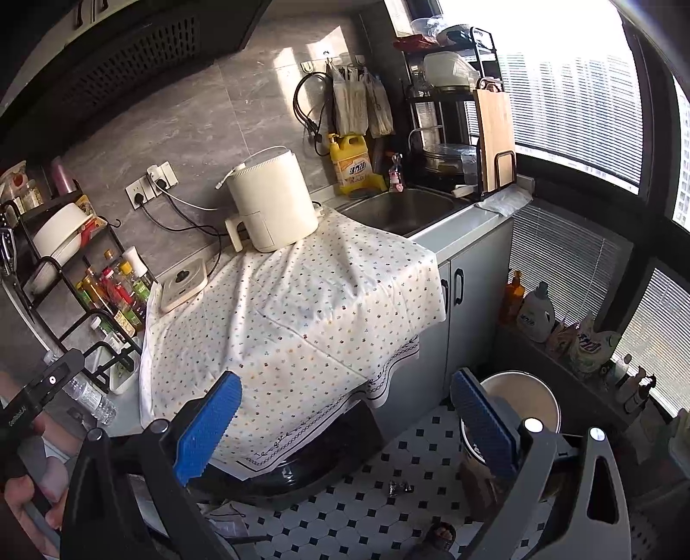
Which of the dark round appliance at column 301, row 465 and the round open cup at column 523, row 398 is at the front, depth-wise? the round open cup
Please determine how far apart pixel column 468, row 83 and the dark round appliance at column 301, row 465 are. 1.283m
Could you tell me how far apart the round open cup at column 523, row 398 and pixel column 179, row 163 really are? 1.211m
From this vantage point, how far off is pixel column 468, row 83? 0.508m
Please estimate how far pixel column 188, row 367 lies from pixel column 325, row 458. 0.580m
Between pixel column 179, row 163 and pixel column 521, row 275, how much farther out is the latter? 0.235m
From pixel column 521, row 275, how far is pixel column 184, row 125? 1.339m
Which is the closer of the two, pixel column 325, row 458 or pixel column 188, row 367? pixel column 188, row 367
